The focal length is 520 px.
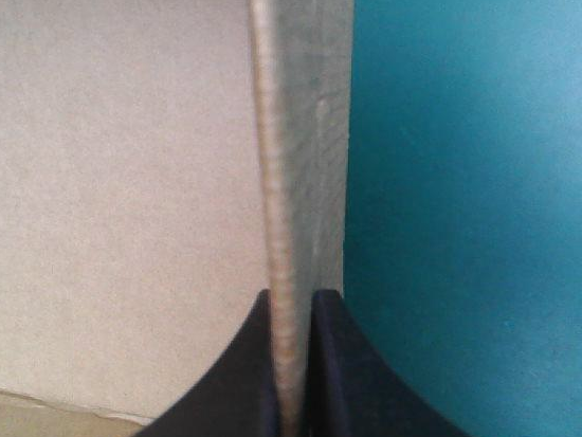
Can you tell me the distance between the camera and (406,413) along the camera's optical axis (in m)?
0.074

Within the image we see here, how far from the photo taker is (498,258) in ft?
0.755

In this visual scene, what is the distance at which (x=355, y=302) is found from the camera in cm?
26.4

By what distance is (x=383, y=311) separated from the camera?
257 millimetres

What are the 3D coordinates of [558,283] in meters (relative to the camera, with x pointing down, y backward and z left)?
(0.027, -0.220, -0.111)

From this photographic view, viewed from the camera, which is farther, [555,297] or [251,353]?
[555,297]

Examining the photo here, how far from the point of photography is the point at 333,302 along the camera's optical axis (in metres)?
0.111

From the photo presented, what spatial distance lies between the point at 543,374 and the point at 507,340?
0.061 ft

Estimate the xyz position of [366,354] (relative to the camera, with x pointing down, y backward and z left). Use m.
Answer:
(0.023, -0.091, -0.013)

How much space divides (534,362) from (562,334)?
0.017 meters

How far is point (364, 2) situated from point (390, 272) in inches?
5.17

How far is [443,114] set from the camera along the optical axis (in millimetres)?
236

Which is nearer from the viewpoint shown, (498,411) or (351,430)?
(351,430)

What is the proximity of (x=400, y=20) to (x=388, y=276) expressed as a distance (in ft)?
0.399

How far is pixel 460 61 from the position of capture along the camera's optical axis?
0.754 feet

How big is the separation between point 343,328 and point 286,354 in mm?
13

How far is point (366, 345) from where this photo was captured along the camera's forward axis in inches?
3.69

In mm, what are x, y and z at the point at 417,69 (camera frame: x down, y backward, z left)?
(-69, -240, -59)

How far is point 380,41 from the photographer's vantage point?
247 mm

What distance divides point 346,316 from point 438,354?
0.158 m

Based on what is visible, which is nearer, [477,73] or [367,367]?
[367,367]
